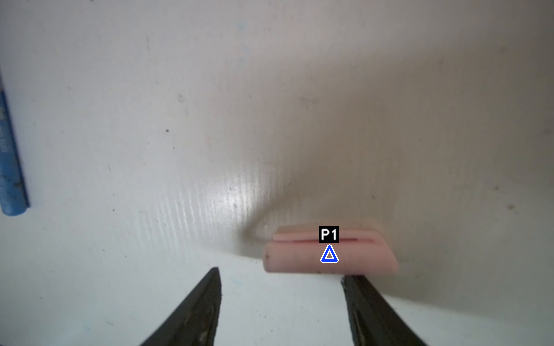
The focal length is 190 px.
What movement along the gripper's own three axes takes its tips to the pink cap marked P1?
Right: 21 mm, up: 18 mm, back: 2 mm.

